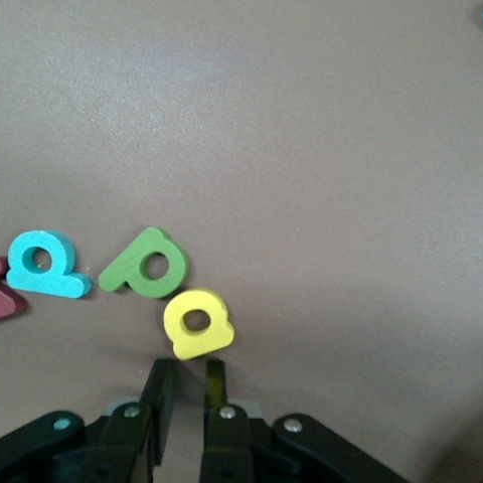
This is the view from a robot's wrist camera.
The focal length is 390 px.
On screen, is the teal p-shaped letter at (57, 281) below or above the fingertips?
Above
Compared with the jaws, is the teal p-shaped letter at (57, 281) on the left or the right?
Left
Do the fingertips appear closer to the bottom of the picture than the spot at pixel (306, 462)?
No
